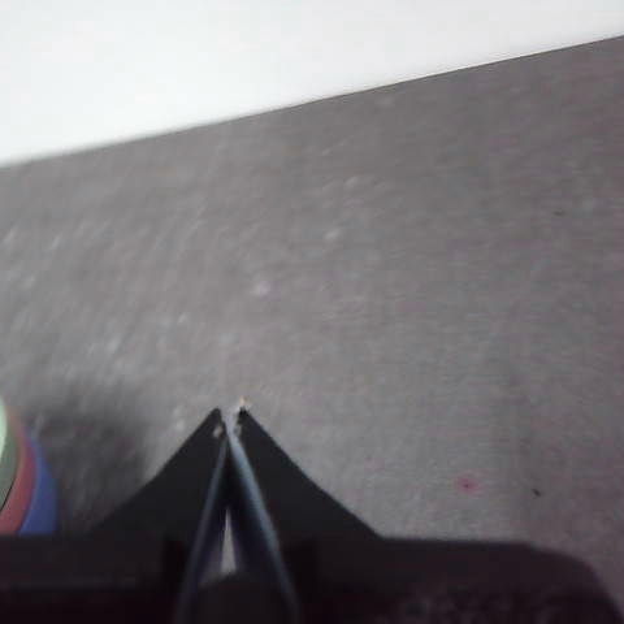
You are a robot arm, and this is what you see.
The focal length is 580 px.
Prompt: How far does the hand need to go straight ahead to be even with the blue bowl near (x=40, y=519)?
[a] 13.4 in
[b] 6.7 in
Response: b

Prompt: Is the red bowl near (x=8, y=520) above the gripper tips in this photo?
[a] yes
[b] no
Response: b

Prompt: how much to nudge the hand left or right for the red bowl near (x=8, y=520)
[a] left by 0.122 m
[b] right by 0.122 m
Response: a

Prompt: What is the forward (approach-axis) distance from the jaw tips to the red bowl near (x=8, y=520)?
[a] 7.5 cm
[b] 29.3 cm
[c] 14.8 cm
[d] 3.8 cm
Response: c

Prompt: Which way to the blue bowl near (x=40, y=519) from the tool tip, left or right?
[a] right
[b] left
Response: b

